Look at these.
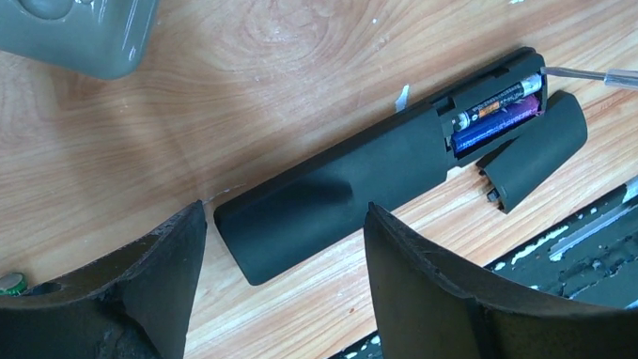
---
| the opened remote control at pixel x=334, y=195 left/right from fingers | 1.9 centimetres to the right |
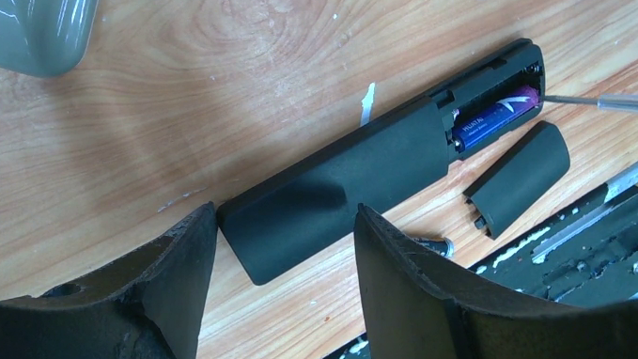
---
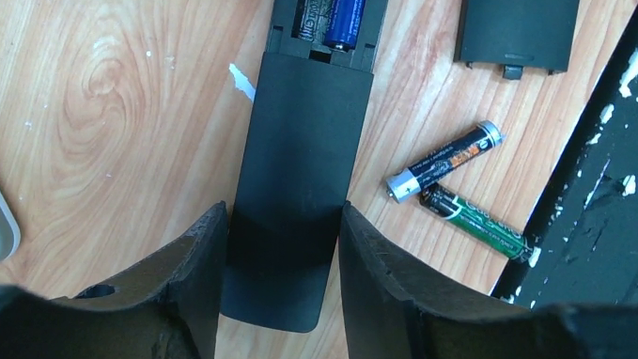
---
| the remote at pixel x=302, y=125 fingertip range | 3.4 centimetres |
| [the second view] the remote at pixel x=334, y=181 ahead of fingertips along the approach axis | 1.3 centimetres |
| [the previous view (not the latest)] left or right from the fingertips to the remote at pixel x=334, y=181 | right |
